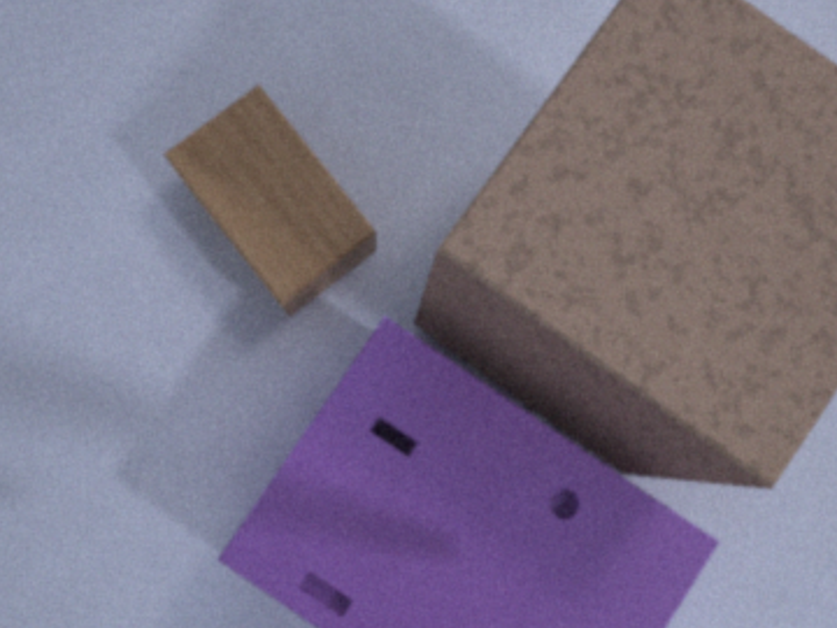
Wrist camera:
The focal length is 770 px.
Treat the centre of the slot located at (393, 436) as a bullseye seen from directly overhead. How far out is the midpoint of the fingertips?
0.05 m
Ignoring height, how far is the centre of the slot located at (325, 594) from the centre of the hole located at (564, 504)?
0.06 m
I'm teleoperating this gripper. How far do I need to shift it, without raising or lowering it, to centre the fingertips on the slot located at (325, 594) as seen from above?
0.03 m
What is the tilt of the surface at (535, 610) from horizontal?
0°
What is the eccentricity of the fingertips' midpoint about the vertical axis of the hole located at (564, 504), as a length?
0.04 m
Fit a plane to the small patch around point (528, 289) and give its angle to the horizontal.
1°
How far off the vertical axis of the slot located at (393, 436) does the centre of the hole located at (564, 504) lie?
0.04 m
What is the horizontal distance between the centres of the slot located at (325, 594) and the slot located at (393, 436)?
0.04 m
